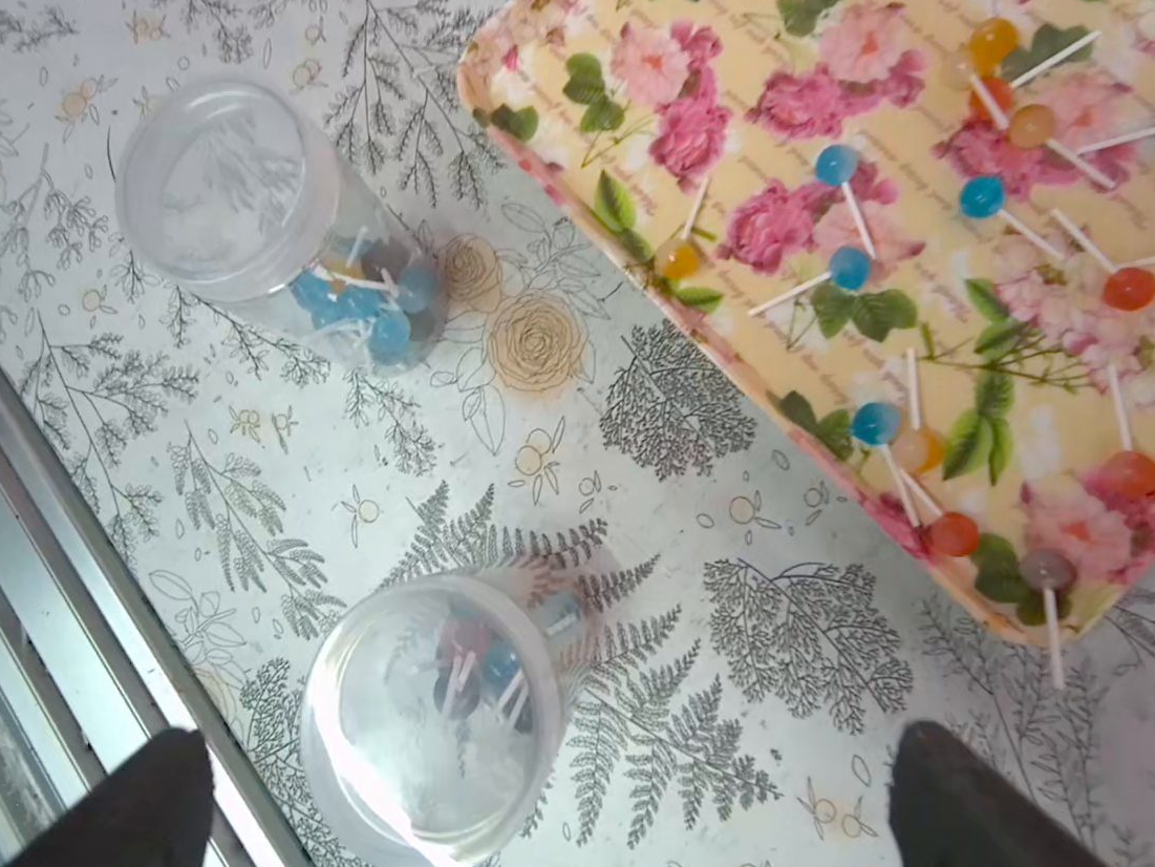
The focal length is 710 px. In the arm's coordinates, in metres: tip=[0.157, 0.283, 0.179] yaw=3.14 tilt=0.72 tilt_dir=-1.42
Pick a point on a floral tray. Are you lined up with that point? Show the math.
Floral tray: pixel (756, 14)
Where the gripper would land if lowered vertically: (608, 640)
Gap right in the picture ≈ 0.066 m
Gap up in the picture ≈ 0.231 m
Picture right, in the arm's axes = (cos(yaw), sin(yaw)) = (cos(3.14), sin(3.14)) = (-1.000, 0.002)
Picture up, in the arm's axes = (-sin(yaw), cos(yaw)) = (-0.002, -1.000)
Move = gap right · picture right + gap up · picture up = 0.066 · (-1.000, 0.002) + 0.231 · (-0.002, -1.000) = (-0.066, -0.231) m
New position = tip + move = (0.157, 0.283) + (-0.066, -0.231) = (0.091, 0.052) m
Distance to move = √((-0.066)² + (-0.231)²) = 0.240 m
Lined up (within 0.02 m)? 0.240 ≥ 0.02, so no
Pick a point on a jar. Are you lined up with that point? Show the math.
Jar: pixel (246, 211)
Where the gripper would land if lowered vertically: (608, 640)
Gap right in the picture ≈ -0.084 m
Gap up in the picture ≈ 0.106 m
Picture right, in the arm's axes = (cos(yaw), sin(yaw)) = (cos(3.14), sin(3.14)) = (-1.000, 0.002)
Picture up, in the arm's axes = (-sin(yaw), cos(yaw)) = (-0.002, -1.000)
Move = gap right · picture right + gap up · picture up = -0.084 · (-1.000, 0.002) + 0.106 · (-0.002, -1.000) = (0.084, -0.106) m
New position = tip + move = (0.157, 0.283) + (0.084, -0.106) = (0.241, 0.177) m
Distance to move = √(0.084² + (-0.106)²) = 0.135 m
Lined up (within 0.02 m)? 0.135 ≥ 0.02, so no
